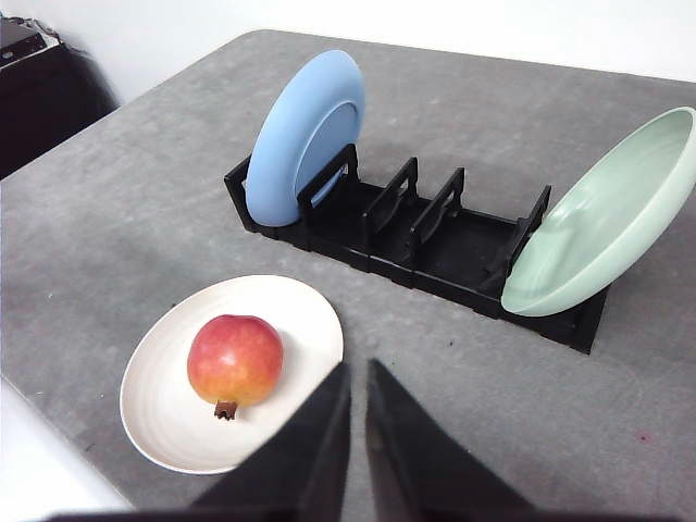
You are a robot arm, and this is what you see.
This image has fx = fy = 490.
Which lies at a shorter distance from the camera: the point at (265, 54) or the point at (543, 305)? point at (543, 305)
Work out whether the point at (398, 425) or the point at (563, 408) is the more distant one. point at (563, 408)
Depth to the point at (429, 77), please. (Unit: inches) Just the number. 31.4
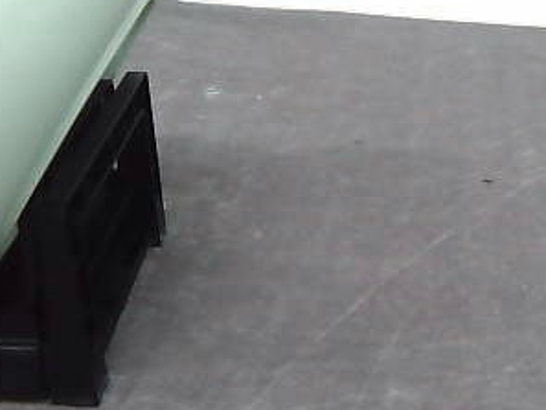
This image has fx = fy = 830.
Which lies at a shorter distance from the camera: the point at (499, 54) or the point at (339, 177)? point at (339, 177)
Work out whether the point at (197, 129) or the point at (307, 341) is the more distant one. point at (197, 129)
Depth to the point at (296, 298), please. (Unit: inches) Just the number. 13.9
